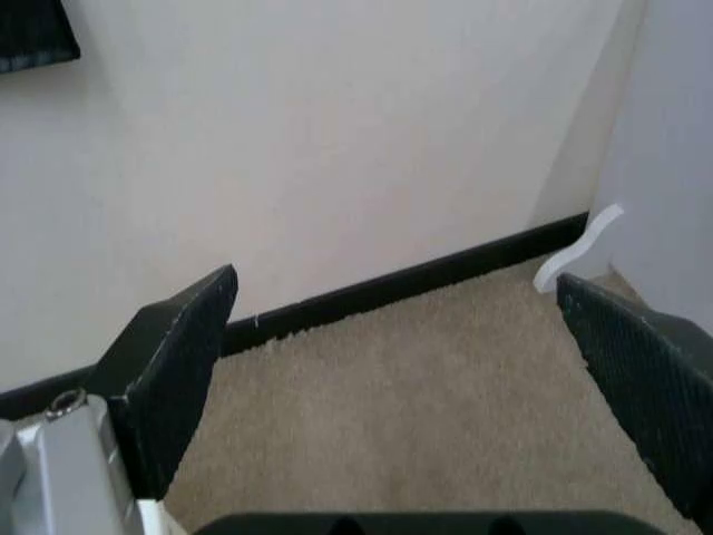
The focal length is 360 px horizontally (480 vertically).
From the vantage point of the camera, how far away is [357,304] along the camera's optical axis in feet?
2.25

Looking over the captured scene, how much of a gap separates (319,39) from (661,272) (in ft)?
1.93

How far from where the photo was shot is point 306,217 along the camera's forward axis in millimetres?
585

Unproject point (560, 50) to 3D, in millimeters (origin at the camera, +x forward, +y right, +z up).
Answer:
(542, 317, 246)

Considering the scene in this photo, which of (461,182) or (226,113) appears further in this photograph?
(461,182)

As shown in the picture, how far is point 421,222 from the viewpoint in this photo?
63.9cm

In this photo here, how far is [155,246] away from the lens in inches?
21.69

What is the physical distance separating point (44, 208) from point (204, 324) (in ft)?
1.80

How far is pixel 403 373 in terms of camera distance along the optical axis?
609mm

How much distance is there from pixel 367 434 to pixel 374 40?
42.3 centimetres

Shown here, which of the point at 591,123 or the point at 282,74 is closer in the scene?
the point at 282,74

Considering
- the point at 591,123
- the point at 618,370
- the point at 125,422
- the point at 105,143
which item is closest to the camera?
the point at 125,422

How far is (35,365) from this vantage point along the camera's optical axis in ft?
1.98

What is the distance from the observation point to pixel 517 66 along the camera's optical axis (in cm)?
53.8

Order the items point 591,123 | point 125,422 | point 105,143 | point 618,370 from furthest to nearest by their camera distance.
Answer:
point 591,123 > point 105,143 > point 618,370 > point 125,422

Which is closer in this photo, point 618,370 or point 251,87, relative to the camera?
point 618,370

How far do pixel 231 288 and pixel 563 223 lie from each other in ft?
2.48

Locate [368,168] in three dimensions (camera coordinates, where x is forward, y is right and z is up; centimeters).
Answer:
(56.7, 2.6, 11.7)

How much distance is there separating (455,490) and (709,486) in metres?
0.46

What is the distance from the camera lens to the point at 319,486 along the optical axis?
1.683 feet

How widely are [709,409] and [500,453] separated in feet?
1.61

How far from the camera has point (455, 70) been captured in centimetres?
52.2

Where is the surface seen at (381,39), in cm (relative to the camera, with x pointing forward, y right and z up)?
(48.1, 4.0, 22.8)
